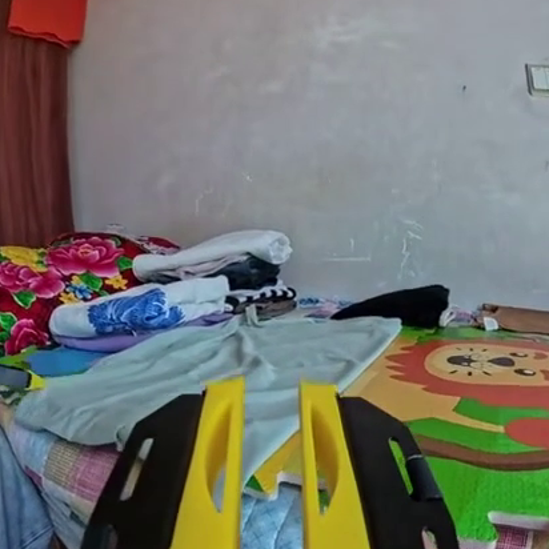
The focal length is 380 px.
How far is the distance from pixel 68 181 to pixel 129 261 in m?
1.139

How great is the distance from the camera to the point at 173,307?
924 millimetres

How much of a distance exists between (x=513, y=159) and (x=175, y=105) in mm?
1527

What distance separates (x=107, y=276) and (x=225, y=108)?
92.9cm

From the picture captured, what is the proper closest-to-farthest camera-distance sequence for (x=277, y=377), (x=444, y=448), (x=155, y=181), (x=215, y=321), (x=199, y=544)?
(x=199, y=544) → (x=444, y=448) → (x=277, y=377) → (x=215, y=321) → (x=155, y=181)

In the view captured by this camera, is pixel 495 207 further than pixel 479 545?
Yes

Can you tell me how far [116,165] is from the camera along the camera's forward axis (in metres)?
2.074

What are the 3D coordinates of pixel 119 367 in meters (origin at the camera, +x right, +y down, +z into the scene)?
(-0.322, 0.177, 0.719)

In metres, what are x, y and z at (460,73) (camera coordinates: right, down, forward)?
(0.677, -0.795, 1.266)

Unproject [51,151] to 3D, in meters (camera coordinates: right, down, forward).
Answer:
(-1.348, -0.841, 2.107)

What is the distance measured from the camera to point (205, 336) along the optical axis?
0.945 meters

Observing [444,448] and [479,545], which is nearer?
[479,545]

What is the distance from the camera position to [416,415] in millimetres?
424

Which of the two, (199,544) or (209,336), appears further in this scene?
(209,336)

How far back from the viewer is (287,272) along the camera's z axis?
1.673 m

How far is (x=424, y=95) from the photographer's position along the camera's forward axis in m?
1.340

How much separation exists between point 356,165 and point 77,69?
6.367ft

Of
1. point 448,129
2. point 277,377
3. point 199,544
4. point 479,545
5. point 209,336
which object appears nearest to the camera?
point 199,544

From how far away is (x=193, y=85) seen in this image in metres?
1.777

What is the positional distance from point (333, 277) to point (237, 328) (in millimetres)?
639

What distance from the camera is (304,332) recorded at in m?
0.964

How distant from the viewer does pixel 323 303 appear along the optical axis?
5.273 ft

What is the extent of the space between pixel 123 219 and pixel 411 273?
156.6cm
